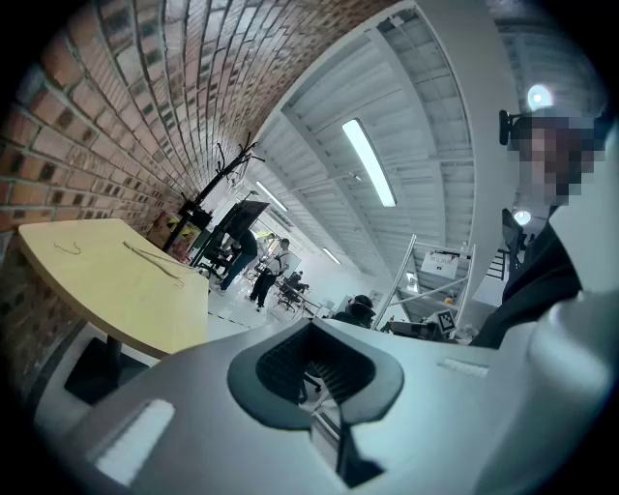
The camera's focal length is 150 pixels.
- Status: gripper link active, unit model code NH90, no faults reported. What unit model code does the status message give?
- NH90
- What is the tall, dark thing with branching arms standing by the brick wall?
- It looks like a black coat rack.
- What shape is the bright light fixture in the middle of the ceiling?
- A long, thin rectangle
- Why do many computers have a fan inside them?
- The fan moves air over hot parts such as the processor to keep them from overheating.
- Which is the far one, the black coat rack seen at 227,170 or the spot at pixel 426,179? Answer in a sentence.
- Between the black coat rack seen at 227,170 and the spot at pixel 426,179, the greater distance from the camera belongs to the spot at pixel 426,179.
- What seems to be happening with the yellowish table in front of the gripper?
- The gripper seems to be held near the table, perhaps to handle the thin string-like pieces lying on it.
